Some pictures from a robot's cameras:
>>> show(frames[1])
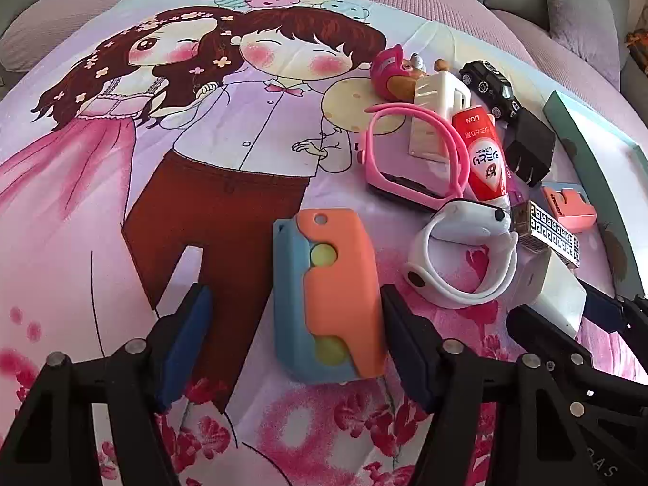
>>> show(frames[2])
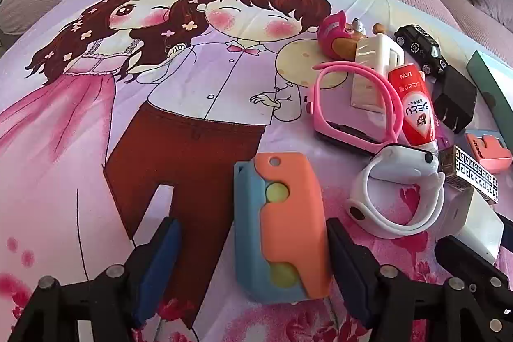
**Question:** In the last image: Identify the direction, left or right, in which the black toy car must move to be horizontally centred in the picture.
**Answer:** Left

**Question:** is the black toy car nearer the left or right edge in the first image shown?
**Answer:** Right

